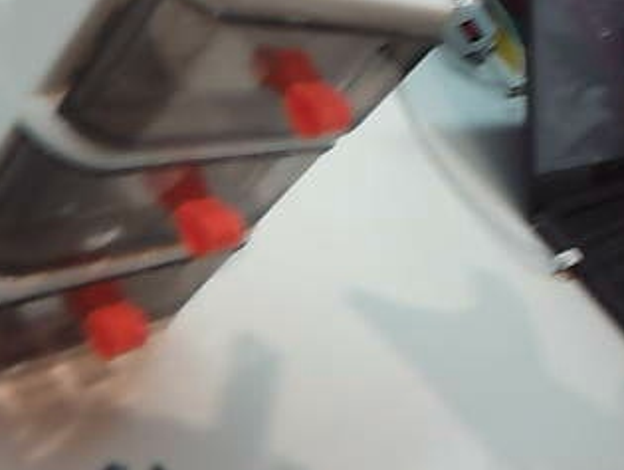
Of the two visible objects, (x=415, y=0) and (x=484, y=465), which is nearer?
(x=415, y=0)

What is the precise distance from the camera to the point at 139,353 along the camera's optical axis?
0.32 meters

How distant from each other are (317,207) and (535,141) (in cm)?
20.9

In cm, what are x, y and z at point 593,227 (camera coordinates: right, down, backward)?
(20.0, -0.7, -67.2)

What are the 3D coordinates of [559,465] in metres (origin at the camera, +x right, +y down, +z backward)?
(0.115, 0.107, -0.453)

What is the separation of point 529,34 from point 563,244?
0.468 ft

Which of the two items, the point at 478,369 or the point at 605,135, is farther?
the point at 605,135

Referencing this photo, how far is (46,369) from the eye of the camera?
28.9 cm

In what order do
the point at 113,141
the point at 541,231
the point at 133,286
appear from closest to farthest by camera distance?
1. the point at 113,141
2. the point at 133,286
3. the point at 541,231

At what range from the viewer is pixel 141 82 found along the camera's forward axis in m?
0.20

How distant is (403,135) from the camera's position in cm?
61.9

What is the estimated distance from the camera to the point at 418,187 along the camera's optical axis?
577mm

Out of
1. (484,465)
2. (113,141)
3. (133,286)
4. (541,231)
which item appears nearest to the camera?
(113,141)

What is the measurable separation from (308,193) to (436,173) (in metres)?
0.16

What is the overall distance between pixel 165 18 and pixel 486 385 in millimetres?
323

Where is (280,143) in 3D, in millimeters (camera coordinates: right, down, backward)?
(-9, -27, -265)

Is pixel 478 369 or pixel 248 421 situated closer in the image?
pixel 248 421

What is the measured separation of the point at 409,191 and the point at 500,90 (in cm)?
28.1

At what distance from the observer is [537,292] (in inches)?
22.59

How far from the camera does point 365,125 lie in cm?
59.1

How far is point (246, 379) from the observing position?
1.152 ft

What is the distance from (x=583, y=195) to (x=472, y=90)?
0.13 meters

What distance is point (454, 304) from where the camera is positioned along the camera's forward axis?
0.50m
